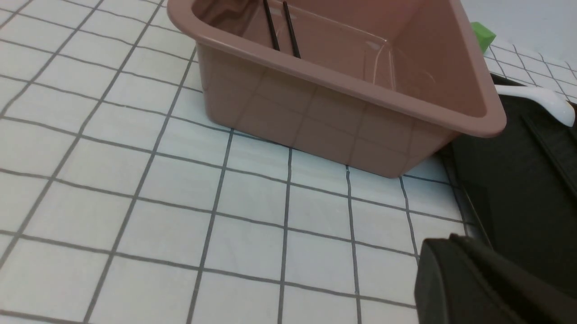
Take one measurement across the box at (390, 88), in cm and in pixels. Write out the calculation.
True size ≈ 21.0 cm
Edges: (202, 88), (495, 88)
Size in the image = 495 - 202 = 293 px
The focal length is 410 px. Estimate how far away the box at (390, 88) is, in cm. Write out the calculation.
Depth = focal length × true size / size in the image = 410 × 21.0 / 293 = 29.4 cm
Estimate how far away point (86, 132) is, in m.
0.270
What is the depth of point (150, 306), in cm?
20.6
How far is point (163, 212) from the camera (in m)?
0.246
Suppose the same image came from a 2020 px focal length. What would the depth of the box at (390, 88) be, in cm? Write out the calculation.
Depth = focal length × true size / size in the image = 2020 × 21.0 / 293 = 144.8 cm
